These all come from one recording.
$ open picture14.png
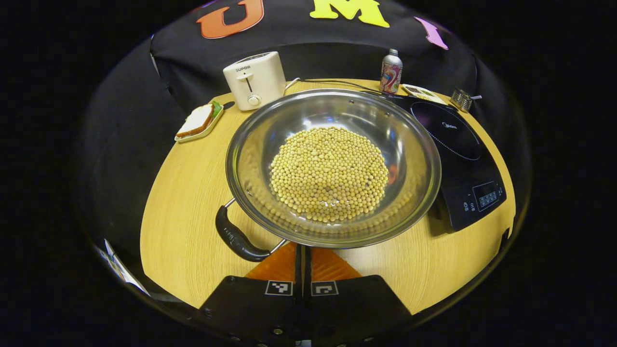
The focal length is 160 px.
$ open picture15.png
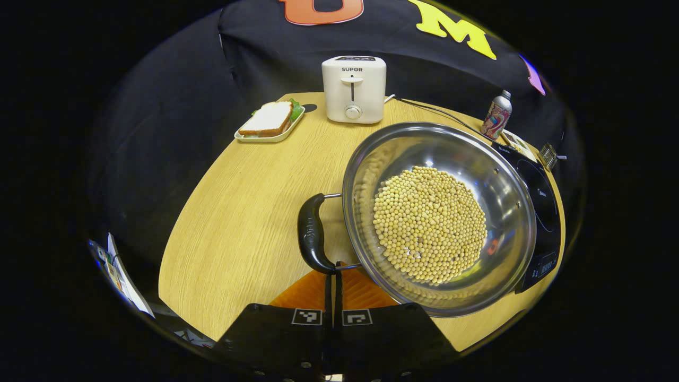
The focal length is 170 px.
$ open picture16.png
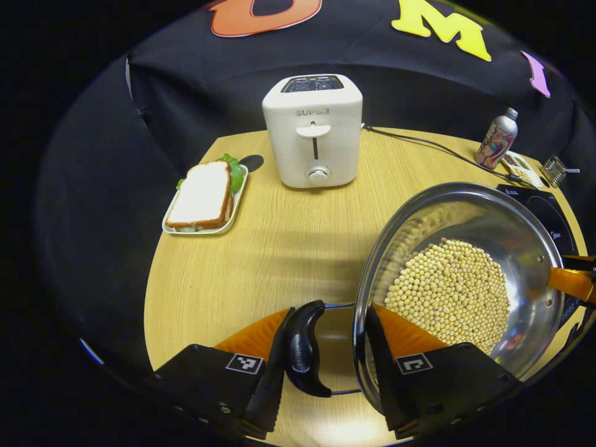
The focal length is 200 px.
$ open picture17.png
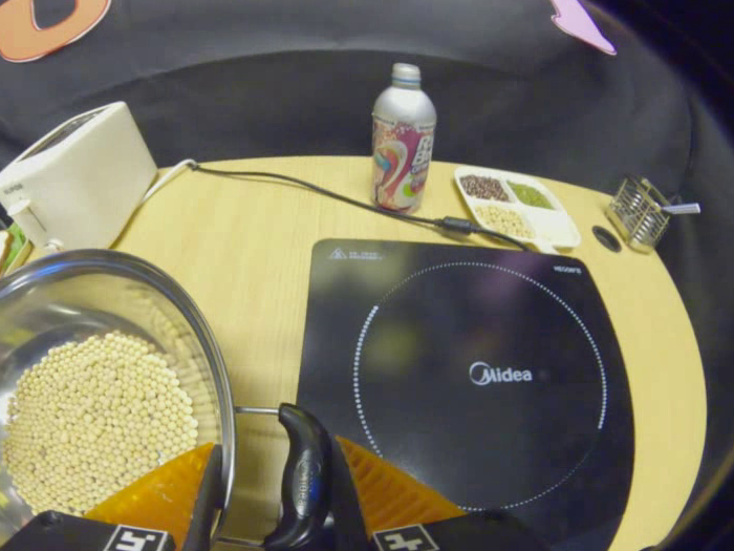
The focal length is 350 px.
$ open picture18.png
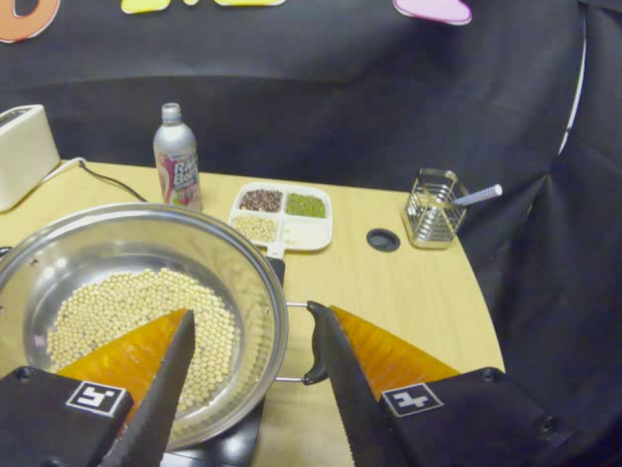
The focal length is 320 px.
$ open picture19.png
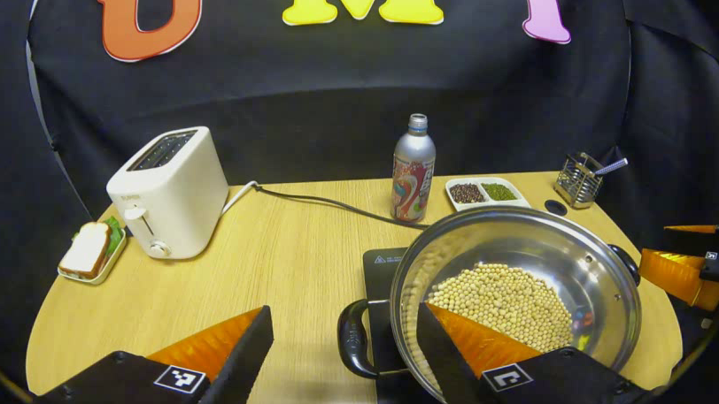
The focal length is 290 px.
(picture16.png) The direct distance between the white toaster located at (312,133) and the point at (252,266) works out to 17.6 cm.
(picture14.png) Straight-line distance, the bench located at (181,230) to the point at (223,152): 19.0 cm.
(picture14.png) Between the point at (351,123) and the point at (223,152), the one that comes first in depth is the point at (351,123).
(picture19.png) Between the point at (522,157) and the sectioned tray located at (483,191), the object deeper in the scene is the point at (522,157).
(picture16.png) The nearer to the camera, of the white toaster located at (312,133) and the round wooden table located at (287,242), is the white toaster.
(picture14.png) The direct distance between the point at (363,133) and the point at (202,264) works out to 34.0 cm.
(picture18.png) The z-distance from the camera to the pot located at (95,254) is 27.7 cm.
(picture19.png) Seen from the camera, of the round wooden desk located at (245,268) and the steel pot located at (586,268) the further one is the round wooden desk.
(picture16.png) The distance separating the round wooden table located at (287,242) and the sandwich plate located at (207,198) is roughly 12.9 cm.
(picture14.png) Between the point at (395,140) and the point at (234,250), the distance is 24.9 cm.
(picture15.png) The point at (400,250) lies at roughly 18.4 cm from the camera.
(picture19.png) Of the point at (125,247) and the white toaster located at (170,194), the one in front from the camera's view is the white toaster located at (170,194).
